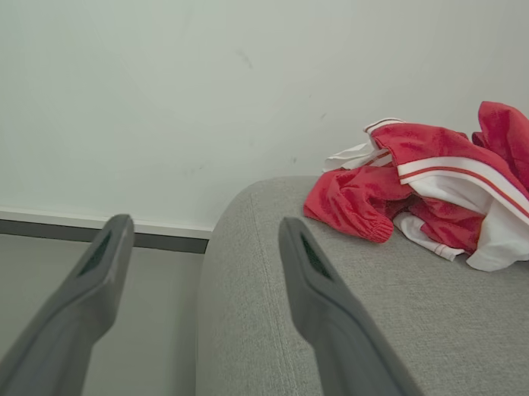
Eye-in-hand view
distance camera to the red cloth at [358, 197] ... 34 centimeters
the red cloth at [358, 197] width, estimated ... 8 centimeters
